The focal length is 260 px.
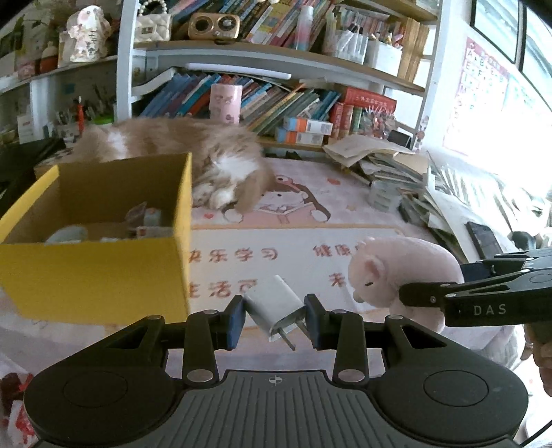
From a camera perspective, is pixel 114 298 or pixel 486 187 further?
pixel 486 187

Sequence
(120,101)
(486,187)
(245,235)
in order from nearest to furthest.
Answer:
(245,235)
(120,101)
(486,187)

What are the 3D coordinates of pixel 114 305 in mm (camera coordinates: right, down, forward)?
(-165, 68, 216)

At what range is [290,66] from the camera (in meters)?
0.740

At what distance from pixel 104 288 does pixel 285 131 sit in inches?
26.61

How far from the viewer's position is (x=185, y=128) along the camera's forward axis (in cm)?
50.6

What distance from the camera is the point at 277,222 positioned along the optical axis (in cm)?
45.4

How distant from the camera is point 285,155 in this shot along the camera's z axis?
0.772 meters

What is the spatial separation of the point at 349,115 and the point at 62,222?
0.893 metres

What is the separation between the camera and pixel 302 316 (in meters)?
0.127

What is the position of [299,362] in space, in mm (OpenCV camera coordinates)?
(24, 131, 250)

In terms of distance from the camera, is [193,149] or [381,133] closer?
[193,149]

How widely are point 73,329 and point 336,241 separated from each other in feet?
1.363

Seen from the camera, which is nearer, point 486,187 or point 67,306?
point 67,306

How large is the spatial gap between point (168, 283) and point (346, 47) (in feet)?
2.419

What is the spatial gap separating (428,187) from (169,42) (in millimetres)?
792

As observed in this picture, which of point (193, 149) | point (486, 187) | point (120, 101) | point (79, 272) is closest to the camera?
point (79, 272)

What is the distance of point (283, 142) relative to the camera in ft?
2.469

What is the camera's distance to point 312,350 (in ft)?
0.859

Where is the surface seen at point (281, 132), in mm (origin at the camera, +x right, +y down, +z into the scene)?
(13, -323, 737)

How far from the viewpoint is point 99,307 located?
21.2cm

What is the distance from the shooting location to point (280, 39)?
60.0cm

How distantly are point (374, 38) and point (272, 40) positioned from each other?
306 mm
